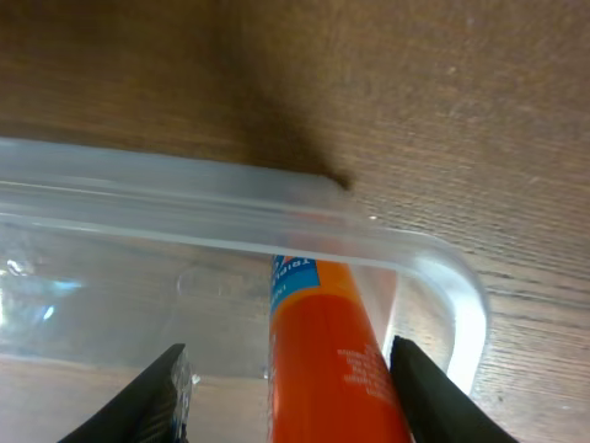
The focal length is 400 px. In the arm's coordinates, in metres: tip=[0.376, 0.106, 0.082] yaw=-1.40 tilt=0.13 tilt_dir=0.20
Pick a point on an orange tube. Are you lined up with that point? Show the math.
Orange tube: pixel (311, 294)
Where the gripper would land: (276, 238)
Gap right in the picture ≈ 0.011 m
Gap up in the picture ≈ 0.009 m, after correcting for the viewing angle (in raw pixels, the point is below the landing spot)
Picture right, in the arm's axes = (cos(yaw), sin(yaw)) = (cos(-1.40), sin(-1.40)) = (0.170, -0.985)
Picture up, in the arm's axes = (-sin(yaw), cos(yaw)) = (0.985, 0.170)
Move = gap right * picture right + gap up * picture up = 0.011 * (0.170, -0.985) + 0.009 * (0.985, 0.170) = (0.011, -0.009) m
Target = tip + move = (0.376, 0.106) + (0.011, -0.009) = (0.387, 0.097) m
Distance to move = sqrt(0.011^2 + (-0.009)^2) = 0.014 m
Lined up (within 0.02 m)? 0.014 < 0.02, so yes
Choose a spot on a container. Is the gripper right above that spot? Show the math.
Container: pixel (76, 256)
Where the gripper would land: (276, 238)
Gap right in the picture ≈ -0.094 m
Gap up in the picture ≈ -0.011 m
Picture right, in the arm's axes = (cos(yaw), sin(yaw)) = (cos(-1.40), sin(-1.40)) = (0.170, -0.985)
Picture up, in the arm's axes = (-sin(yaw), cos(yaw)) = (0.985, 0.170)
Move = gap right * picture right + gap up * picture up = -0.094 * (0.170, -0.985) + (-0.011) * (0.985, 0.170) = (-0.027, 0.091) m
Target = tip + move = (0.376, 0.106) + (-0.027, 0.091) = (0.349, 0.197) m
Distance to move = sqrt((-0.027)^2 + 0.091^2) = 0.095 m
Lined up (within 0.02 m)? 0.095 >= 0.02, so no
